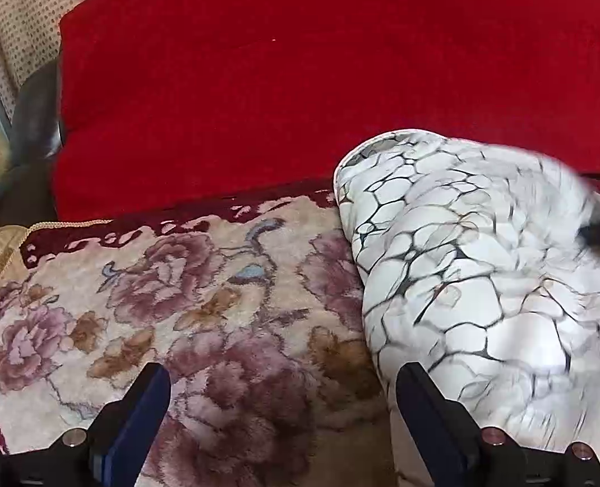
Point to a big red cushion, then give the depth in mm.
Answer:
[338,69], 446 mm

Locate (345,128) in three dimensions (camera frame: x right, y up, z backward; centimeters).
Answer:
(6.2, 15.5, -44.5)

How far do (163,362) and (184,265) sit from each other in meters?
0.122

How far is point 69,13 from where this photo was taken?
1.742 ft

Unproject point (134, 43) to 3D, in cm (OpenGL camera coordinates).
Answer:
(-29.4, 37.6, -50.3)

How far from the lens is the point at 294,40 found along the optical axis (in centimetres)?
45.4

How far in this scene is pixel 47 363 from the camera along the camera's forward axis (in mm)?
254

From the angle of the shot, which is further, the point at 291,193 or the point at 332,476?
the point at 291,193

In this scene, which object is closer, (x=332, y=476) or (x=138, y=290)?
(x=332, y=476)

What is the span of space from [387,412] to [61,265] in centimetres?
45.9

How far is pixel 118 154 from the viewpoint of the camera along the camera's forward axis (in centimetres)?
50.6

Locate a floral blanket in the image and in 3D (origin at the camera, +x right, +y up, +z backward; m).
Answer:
[181,327], at (-0.096, -0.068, -0.263)

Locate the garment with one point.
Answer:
(495,293)

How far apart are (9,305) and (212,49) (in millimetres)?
496

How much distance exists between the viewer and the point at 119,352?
25.2cm

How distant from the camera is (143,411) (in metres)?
0.082

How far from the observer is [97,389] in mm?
221

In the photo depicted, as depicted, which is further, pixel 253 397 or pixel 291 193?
pixel 291 193

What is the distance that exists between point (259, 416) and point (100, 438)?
0.139 metres

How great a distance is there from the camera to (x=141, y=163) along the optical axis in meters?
0.497
